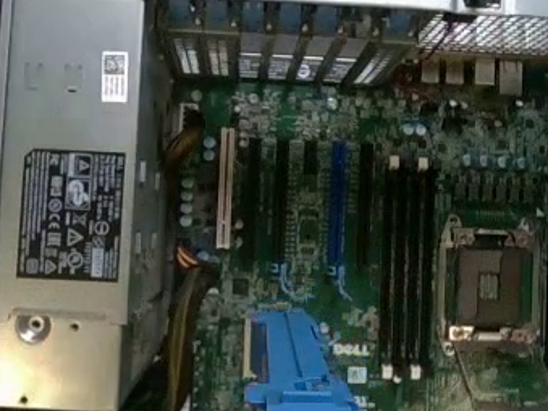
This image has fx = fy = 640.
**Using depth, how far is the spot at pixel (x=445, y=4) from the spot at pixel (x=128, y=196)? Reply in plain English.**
Measured point to point, the spot at pixel (x=445, y=4) and the spot at pixel (x=128, y=196) are 189 mm apart.

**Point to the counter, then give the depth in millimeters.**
No counter in view, so I can't say.

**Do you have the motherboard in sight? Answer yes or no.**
yes

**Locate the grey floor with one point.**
This image doesn't seem to have a grey floor in it.

